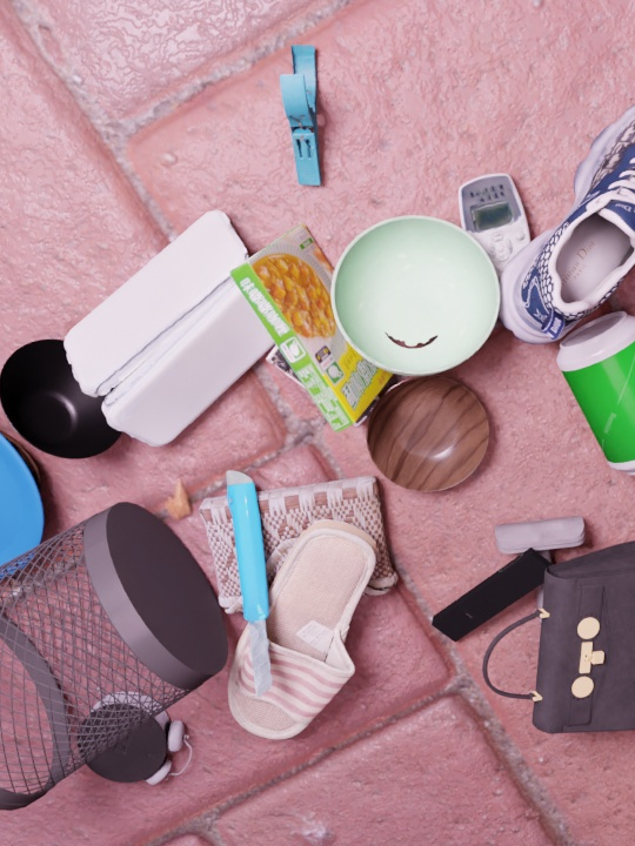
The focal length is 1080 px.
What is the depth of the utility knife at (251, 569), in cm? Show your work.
Opposite edges: (238, 471), (267, 690)
True size across the view ≈ 21.4 cm
Apparent size = √((267 − 238)² + (690 − 471)²) = 221 px
Distance from the camera = focal length × true size / apparent size = 1080 × 21.4 / 221 = 104.6 cm
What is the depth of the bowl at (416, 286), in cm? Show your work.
Opposite edges: (331, 297), (501, 297)
True size across the view ≈ 15.7 cm
Apparent size = 501 − 331 = 170 px
Distance from the camera = focal length × true size / apparent size = 1080 × 15.7 / 170 = 99.7 cm
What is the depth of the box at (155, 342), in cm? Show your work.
Opposite edges: (82, 393), (247, 250)
True size across the view ≈ 20.8 cm
Apparent size = √((247 − 82)² + (393 − 250)²) = 218 px
Distance from the camera = focal length × true size / apparent size = 1080 × 20.8 / 218 = 103.0 cm
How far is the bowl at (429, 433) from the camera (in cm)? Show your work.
Opposite edges: (366, 433), (492, 433)
True size across the view ≈ 12.4 cm
Apparent size = 492 − 366 = 126 px
Distance from the camera = focal length × true size / apparent size = 1080 × 12.4 / 126 = 106.3 cm
